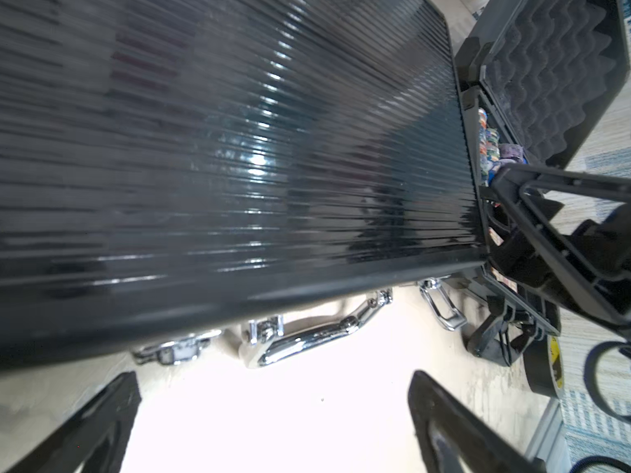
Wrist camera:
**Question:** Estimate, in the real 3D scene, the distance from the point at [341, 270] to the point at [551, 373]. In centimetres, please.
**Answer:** 53 centimetres

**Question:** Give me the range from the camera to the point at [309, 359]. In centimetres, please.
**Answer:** 18 centimetres

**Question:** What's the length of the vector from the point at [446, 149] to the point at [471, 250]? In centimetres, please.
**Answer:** 7 centimetres

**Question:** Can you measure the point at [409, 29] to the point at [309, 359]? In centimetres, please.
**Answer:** 23 centimetres

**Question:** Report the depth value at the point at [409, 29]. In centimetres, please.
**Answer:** 21 centimetres

